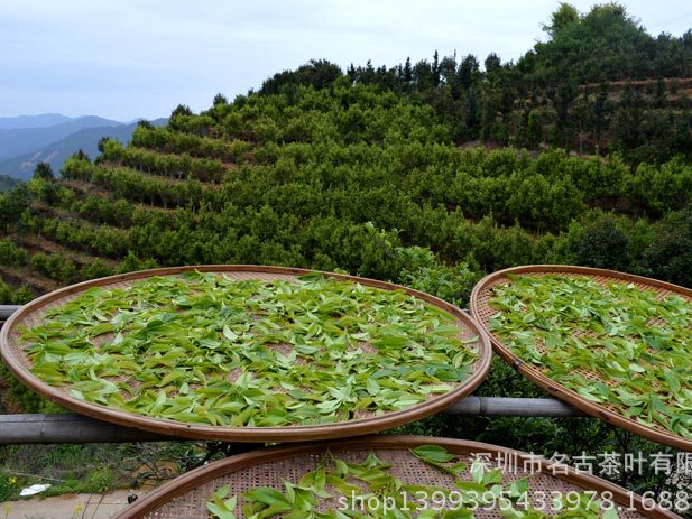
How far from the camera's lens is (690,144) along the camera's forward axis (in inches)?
277

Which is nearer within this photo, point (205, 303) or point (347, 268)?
point (205, 303)

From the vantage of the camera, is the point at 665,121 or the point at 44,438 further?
the point at 665,121

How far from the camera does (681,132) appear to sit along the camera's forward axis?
23.0 ft

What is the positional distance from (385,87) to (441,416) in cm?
966

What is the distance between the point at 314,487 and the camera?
1.08 meters

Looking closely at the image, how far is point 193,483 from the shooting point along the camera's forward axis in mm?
1085

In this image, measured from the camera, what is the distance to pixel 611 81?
9411 mm

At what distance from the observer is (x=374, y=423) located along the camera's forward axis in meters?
1.14

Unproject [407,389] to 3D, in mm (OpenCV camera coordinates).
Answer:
(143, 301, 1285)

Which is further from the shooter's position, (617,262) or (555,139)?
(555,139)

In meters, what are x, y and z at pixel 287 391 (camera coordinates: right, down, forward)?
(-0.13, 0.30, 1.26)

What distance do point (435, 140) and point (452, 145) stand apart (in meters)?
0.33

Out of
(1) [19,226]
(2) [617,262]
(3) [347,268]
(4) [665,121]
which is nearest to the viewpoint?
(2) [617,262]

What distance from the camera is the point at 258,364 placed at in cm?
136

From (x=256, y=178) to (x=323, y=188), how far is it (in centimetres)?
131

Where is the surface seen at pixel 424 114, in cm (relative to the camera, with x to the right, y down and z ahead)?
(134, -247, 948)

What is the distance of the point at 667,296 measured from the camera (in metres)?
2.13

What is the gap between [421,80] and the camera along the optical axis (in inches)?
425

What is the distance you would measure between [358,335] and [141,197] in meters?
9.49

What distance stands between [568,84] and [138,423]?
8.76m

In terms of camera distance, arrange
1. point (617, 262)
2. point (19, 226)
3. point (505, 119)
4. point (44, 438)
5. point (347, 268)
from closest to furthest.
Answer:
point (44, 438)
point (617, 262)
point (347, 268)
point (505, 119)
point (19, 226)

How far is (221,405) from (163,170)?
32.9ft
